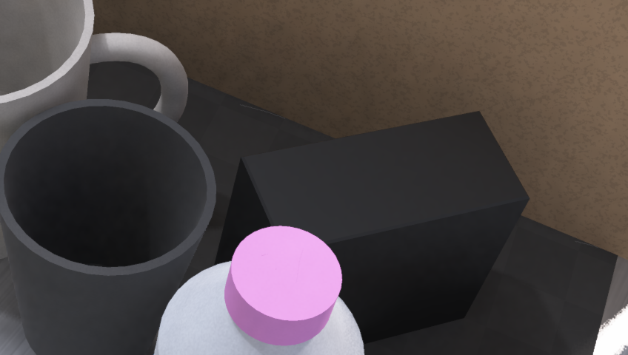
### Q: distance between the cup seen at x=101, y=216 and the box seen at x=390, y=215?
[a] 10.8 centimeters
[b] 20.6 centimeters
[a]

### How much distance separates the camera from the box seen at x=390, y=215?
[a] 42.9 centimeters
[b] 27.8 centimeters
[a]

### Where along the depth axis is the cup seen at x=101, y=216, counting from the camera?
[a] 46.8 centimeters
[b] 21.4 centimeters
[a]

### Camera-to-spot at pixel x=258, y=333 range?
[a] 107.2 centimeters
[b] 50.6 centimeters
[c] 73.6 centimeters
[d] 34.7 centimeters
[d]

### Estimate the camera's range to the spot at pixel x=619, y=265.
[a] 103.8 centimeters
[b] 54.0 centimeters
[b]

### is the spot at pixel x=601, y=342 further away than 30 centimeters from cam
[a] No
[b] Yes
[b]

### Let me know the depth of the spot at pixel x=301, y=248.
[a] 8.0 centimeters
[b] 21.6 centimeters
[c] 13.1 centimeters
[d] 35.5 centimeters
[d]

